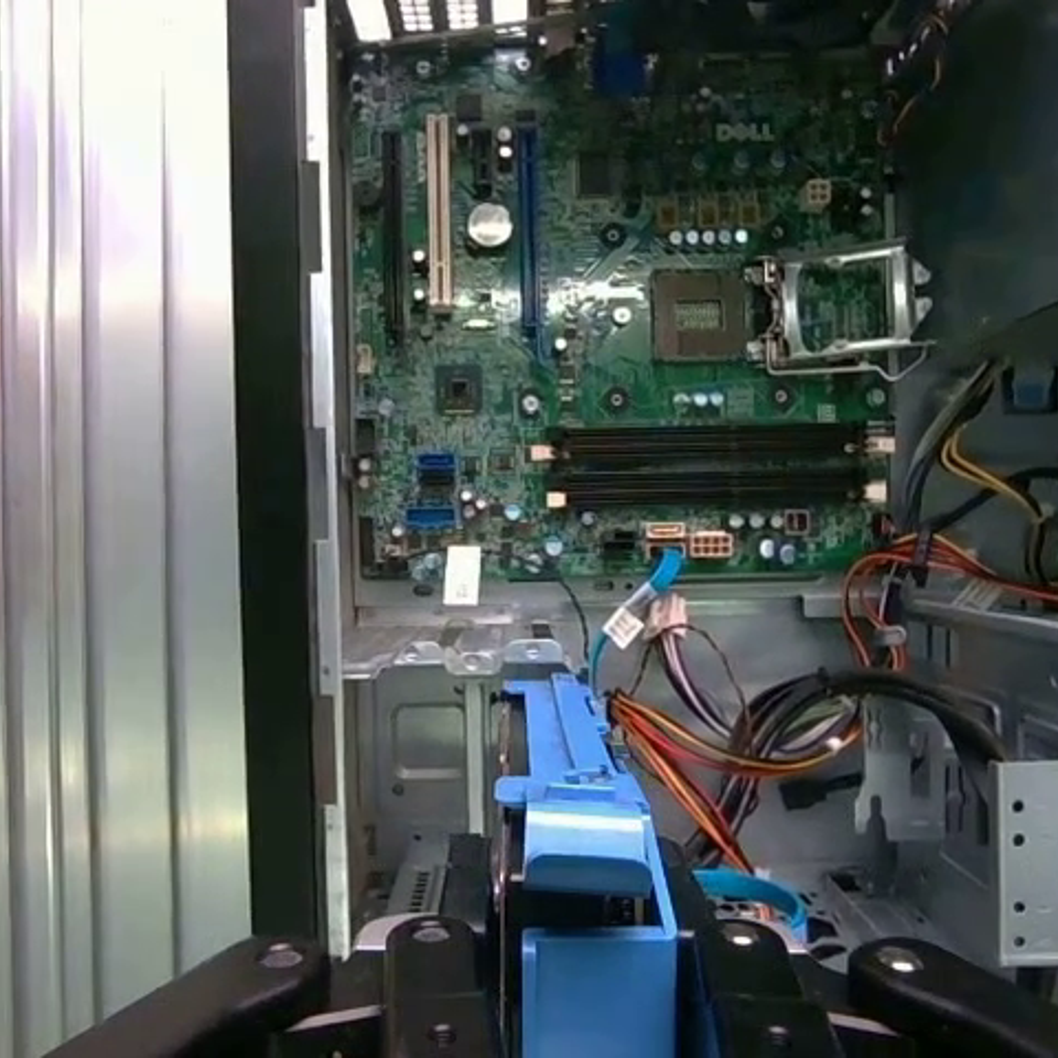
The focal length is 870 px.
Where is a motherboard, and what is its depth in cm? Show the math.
Pixel: (569, 406)
Edges: (616, 59), (620, 570)
Span in pixels = √((620 − 616)² + (570 − 59)²) = 511 px
Real span ≈ 22.9 cm
Depth = focal length × real span / span in pixels = 870 × 22.9 / 511 = 39.0 cm
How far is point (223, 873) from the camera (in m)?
0.42
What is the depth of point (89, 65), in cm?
41.7
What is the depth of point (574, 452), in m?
0.39
